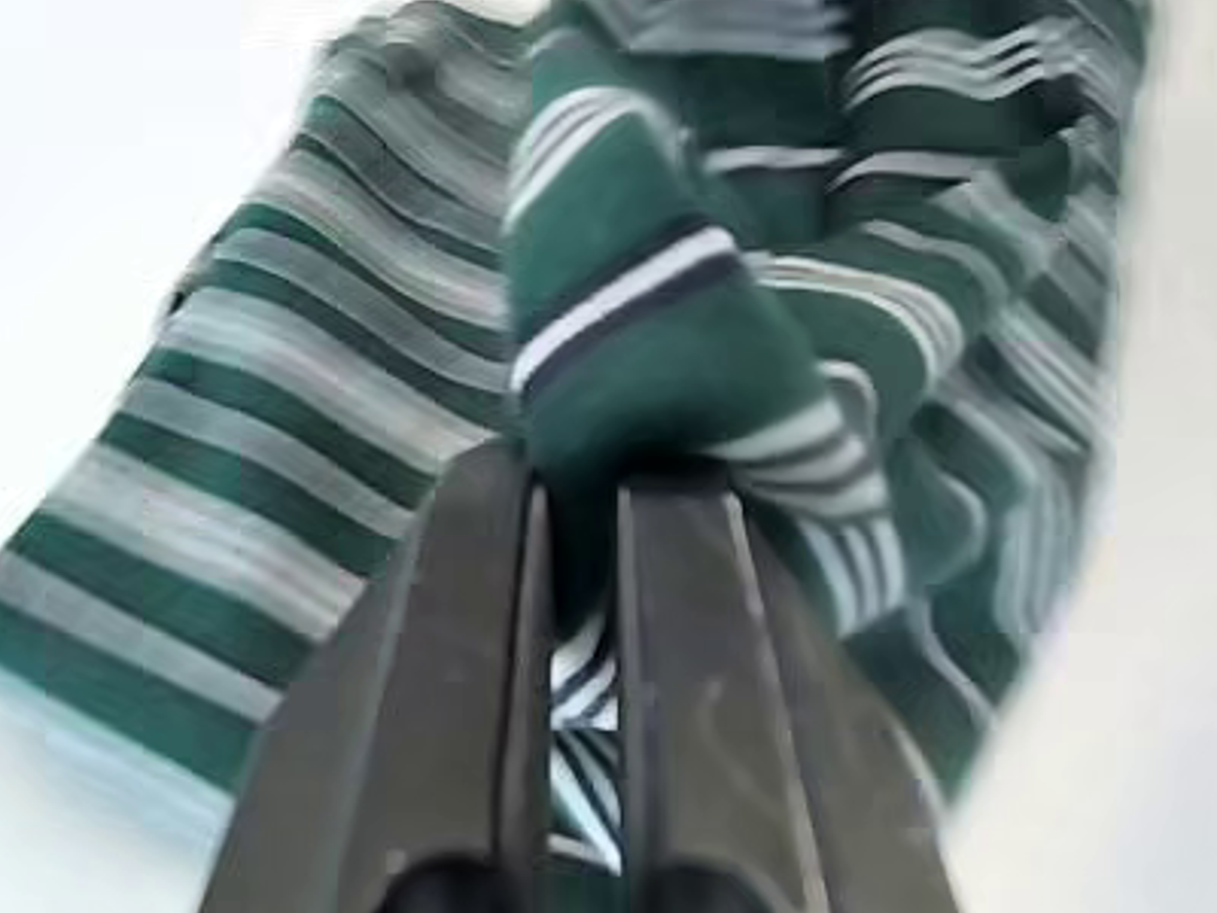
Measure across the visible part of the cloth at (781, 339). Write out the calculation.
Real size ≈ 20.1 cm
Edges: (346, 35), (1079, 547)
Apparent size = √((1079 - 346)² + (547 - 35)²) = 894 px
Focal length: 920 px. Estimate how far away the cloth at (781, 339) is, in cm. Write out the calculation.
Depth = focal length · real size / apparent size = 920 · 20.1 / 894 = 20.7 cm
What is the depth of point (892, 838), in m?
0.054
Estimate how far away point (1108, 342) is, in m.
0.181
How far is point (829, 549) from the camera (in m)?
0.085
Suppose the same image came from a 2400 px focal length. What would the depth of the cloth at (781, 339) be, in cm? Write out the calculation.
Depth = focal length · real size / apparent size = 2400 · 20.1 / 894 = 54.0 cm
